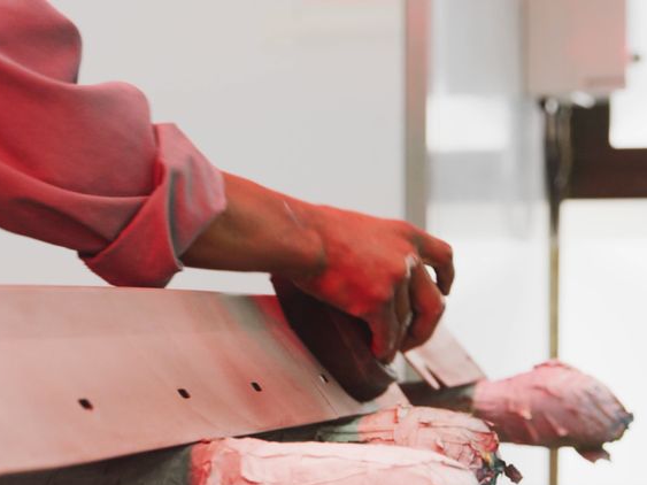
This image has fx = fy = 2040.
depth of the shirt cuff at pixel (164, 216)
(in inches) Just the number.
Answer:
58.8
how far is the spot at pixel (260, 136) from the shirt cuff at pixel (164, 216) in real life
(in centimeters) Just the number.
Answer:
119.9
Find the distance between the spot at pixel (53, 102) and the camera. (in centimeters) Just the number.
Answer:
144.1
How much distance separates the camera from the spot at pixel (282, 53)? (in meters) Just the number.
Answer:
2.680
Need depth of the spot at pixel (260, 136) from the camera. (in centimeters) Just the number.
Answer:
266.6
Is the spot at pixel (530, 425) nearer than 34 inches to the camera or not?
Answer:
no
